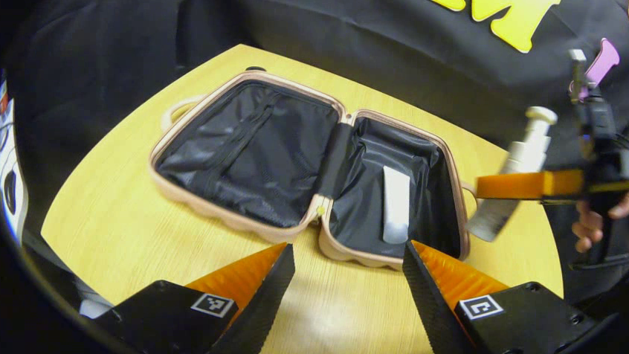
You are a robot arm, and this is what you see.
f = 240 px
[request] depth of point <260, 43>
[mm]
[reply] 566 millimeters.
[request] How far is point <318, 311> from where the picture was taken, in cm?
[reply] 24.7 centimeters.
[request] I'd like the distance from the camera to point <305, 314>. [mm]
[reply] 241 millimeters.
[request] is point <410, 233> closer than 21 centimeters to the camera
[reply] No.
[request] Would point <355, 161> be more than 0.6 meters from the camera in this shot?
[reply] No.
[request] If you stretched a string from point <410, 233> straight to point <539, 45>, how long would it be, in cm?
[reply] 64.3 centimeters.
